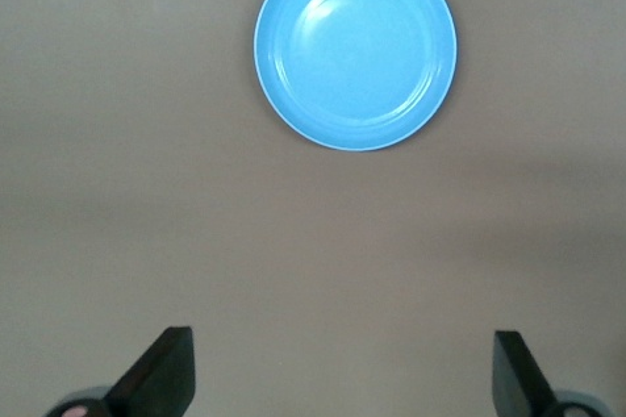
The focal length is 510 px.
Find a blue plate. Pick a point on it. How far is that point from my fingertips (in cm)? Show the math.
Where the fingertips would meet: pixel (348, 342), depth: about 16.4 cm
Blue plate: pixel (354, 48), depth: about 51.2 cm
Ahead = object depth - fingertip depth = 51.2 - 16.4 = 34.8 cm
Right of the fingertips: about -1.7 cm
Down from the fingertips: about -16.9 cm
Straight-line distance = sqrt(ahead^2 + right^2 + down^2) = sqrt(34.8^2 + (-1.7)^2 + (-16.9)^2) = 38.7 cm
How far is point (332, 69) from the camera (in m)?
0.516
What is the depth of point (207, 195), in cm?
55.2
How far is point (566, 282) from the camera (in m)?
0.576
